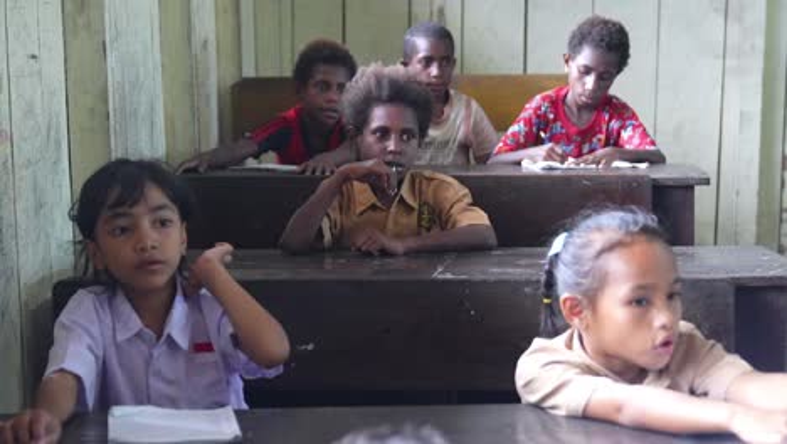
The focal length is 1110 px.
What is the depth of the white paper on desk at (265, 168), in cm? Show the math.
Edges: (231, 167), (298, 170)
Physical size: about 19.7 cm
Size in pixels = sqrt((298 - 231)^2 + (170 - 167)^2) = 67 px
Depth = focal length * physical size / size in pixels = 1110 * 19.7 / 67 = 326.4 cm
